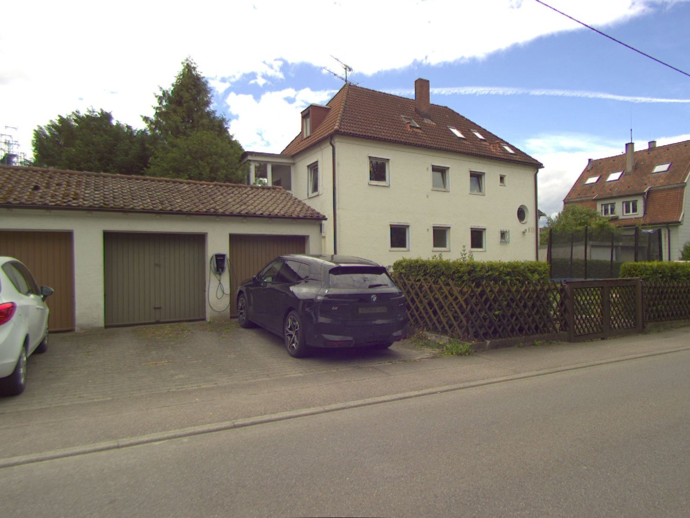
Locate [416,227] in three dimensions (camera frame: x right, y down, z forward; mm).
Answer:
(3375, -1445, 20129)

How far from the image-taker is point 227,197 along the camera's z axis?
12.0m

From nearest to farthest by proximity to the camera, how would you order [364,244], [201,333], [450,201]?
1. [201,333]
2. [364,244]
3. [450,201]

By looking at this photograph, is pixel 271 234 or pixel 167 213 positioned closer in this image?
pixel 167 213

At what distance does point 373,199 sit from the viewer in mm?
18911

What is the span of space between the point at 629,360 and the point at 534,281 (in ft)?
7.94

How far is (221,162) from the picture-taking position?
661 inches

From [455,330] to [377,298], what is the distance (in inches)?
77.3

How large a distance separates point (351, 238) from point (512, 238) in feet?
34.2

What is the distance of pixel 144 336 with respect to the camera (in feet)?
27.1

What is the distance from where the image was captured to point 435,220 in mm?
20699

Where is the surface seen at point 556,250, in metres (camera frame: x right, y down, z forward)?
(12.98, -0.49, 26.20)

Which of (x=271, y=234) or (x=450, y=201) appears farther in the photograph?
(x=450, y=201)

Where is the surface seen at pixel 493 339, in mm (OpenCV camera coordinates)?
(2833, 1460, 8083)

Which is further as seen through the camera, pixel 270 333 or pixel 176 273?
pixel 176 273

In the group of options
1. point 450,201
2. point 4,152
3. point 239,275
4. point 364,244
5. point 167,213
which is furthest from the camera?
point 4,152

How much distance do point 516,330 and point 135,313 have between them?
8.54 metres

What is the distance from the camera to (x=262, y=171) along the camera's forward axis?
24557 mm

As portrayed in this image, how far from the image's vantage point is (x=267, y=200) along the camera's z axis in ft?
40.7

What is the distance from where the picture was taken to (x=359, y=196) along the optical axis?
1856 cm

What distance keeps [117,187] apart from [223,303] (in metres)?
3.92

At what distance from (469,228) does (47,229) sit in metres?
20.5

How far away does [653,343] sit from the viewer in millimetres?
8760
